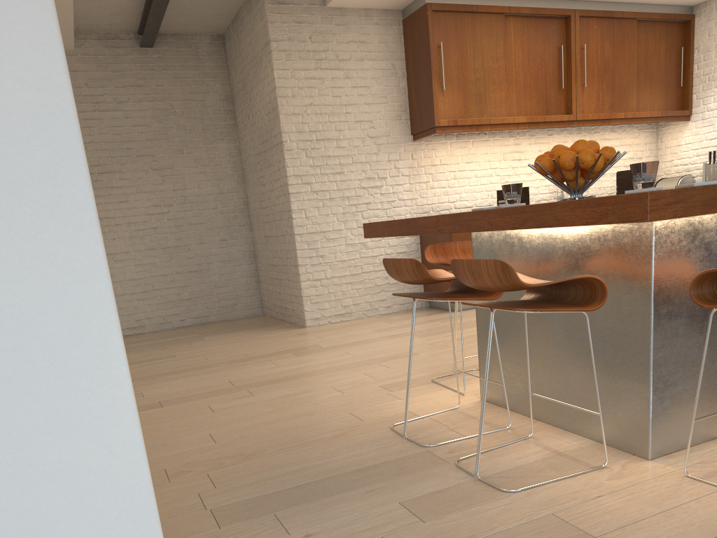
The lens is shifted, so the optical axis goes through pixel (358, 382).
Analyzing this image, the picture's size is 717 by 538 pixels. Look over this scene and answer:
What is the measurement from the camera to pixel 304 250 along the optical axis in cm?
577

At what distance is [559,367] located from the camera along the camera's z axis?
2.50 meters

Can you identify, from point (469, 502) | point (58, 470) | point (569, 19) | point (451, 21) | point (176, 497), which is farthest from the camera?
point (569, 19)

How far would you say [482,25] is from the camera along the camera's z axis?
5625 millimetres

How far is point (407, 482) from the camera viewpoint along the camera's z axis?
220 cm

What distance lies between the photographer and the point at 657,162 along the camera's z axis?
6.60ft

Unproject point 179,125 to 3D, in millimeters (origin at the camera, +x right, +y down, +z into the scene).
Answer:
(-1919, -2757, 6548)

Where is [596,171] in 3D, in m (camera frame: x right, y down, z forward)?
(0.91, -0.81, 2.32)

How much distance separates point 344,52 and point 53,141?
5175 millimetres

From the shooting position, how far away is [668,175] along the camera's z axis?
725 centimetres

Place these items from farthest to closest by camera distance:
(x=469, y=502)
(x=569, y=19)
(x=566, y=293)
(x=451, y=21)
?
(x=569, y=19)
(x=451, y=21)
(x=566, y=293)
(x=469, y=502)

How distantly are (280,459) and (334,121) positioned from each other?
4141 mm

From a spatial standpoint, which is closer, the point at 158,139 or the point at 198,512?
the point at 198,512

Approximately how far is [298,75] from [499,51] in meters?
1.92

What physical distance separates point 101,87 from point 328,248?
9.49 ft

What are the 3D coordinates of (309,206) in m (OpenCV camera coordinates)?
(-0.46, -1.65, 5.71)

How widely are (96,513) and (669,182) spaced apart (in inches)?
296

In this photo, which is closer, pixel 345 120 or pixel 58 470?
pixel 58 470

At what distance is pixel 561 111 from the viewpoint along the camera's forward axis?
6.20 metres

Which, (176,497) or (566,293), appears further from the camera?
(176,497)

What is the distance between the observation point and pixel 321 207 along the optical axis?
18.9 feet

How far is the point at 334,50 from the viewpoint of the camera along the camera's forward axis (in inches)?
218

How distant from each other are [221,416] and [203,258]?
4096mm
